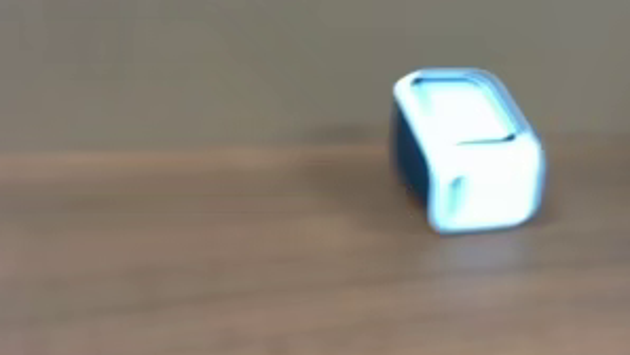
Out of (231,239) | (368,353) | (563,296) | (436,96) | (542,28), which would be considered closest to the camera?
(368,353)

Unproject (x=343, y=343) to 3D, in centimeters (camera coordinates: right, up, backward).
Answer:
(1.7, -9.7, -39.6)

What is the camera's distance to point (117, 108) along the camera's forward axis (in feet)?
1.99

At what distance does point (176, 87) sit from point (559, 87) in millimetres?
372

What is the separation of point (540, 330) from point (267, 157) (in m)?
0.29

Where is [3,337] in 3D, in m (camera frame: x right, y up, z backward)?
(-0.176, -0.091, -0.388)

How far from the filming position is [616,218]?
551 millimetres

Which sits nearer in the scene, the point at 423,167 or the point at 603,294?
the point at 603,294

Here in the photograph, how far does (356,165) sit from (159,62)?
191 millimetres

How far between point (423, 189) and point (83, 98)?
29.9 centimetres

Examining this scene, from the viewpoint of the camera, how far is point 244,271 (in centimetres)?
45.9

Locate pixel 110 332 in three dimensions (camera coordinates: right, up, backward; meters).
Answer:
(-0.118, -0.090, -0.396)

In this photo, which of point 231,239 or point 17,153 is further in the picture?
point 17,153

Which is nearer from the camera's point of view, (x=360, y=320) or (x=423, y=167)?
(x=360, y=320)

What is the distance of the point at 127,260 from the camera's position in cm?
46.2

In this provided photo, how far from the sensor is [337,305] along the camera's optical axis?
0.43m

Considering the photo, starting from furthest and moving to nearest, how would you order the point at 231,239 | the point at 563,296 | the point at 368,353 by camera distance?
1. the point at 231,239
2. the point at 563,296
3. the point at 368,353

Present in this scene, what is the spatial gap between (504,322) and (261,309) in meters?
0.15

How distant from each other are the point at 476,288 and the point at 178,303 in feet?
0.64

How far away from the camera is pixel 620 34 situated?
67.1cm

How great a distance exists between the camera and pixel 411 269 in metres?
0.47

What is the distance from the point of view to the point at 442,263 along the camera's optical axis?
0.48 m

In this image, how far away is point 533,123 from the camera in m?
0.70
